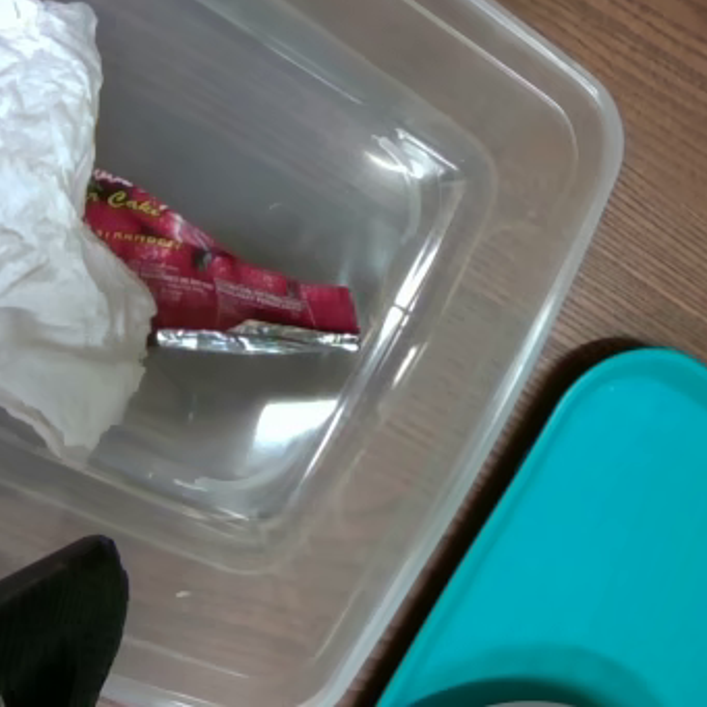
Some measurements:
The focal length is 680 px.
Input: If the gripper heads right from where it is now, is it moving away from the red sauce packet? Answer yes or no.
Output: yes
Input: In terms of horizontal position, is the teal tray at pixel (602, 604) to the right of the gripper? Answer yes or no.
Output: yes
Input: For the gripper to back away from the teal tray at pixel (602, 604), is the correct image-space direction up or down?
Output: up
